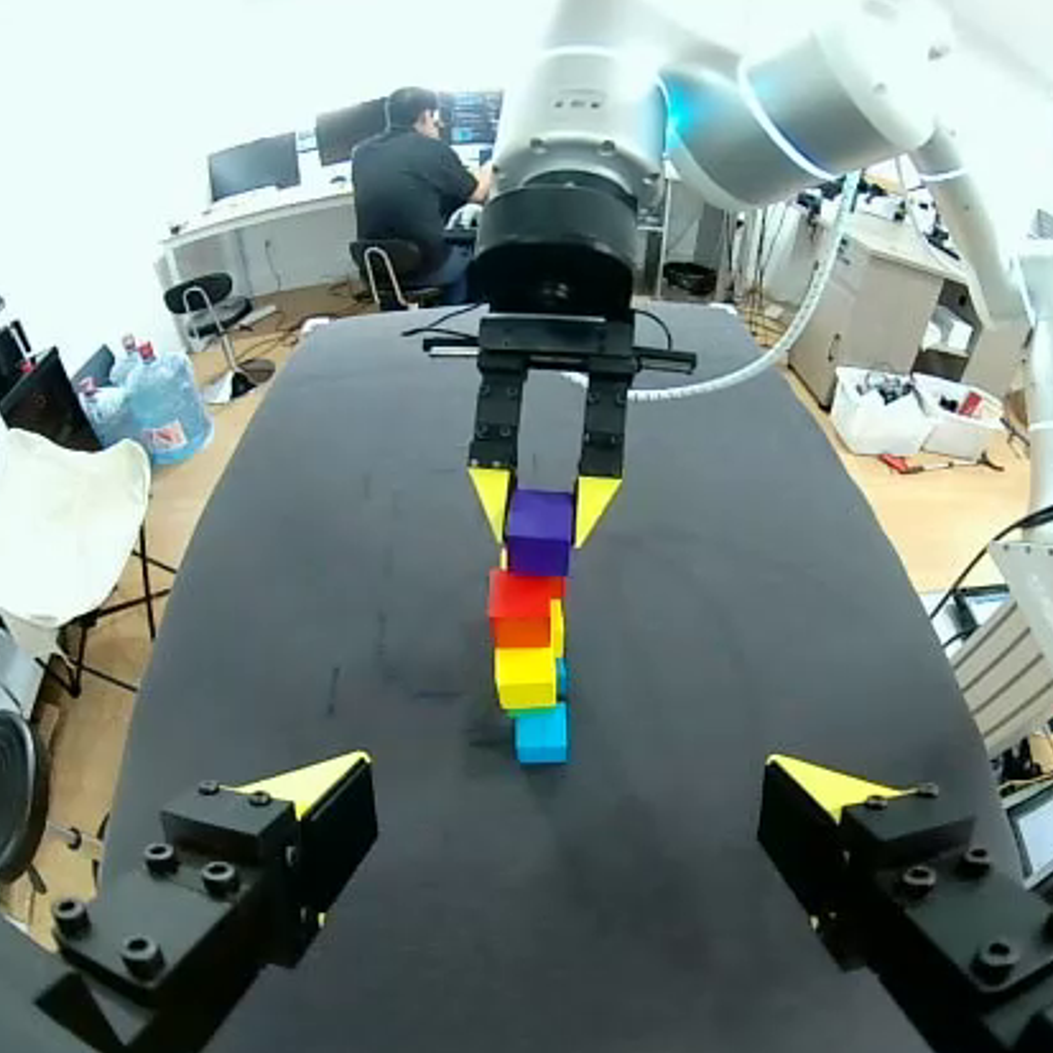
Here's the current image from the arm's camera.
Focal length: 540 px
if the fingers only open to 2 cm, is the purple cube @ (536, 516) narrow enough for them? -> No
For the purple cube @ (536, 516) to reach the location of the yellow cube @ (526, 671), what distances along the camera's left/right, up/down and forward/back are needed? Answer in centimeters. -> Left: 0.7 cm / down: 7.8 cm / forward: 2.2 cm
